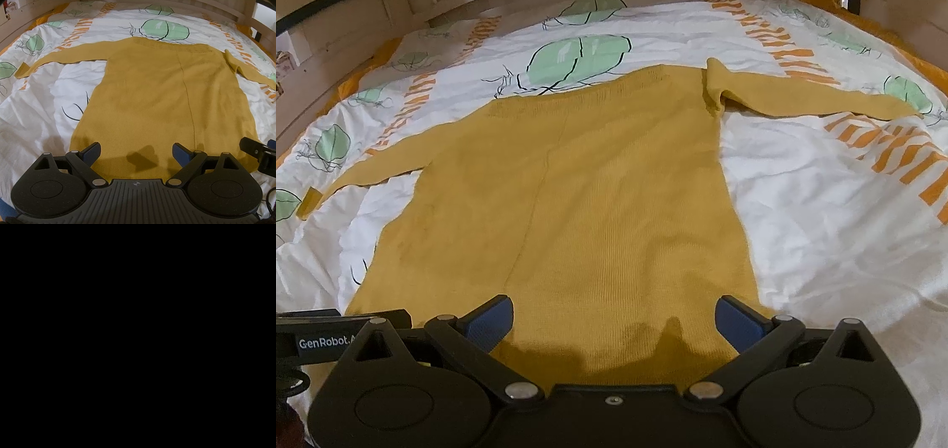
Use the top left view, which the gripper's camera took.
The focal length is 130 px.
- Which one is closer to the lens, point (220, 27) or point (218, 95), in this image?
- Point (218, 95)
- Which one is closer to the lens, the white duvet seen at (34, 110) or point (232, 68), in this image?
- The white duvet seen at (34, 110)
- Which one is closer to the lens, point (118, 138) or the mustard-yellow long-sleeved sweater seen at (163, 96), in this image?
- Point (118, 138)
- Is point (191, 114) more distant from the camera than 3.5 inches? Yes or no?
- Yes
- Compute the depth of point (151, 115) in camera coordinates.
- About 8.5 inches
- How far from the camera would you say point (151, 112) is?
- About 8.7 inches
